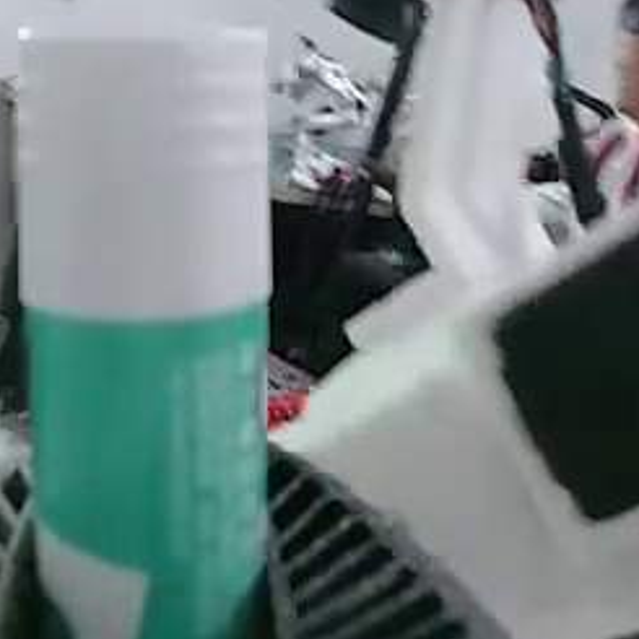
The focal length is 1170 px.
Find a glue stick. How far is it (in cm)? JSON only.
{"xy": [146, 458], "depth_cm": 10.0}
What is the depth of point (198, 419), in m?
0.101
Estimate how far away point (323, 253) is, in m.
2.159
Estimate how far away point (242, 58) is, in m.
0.098
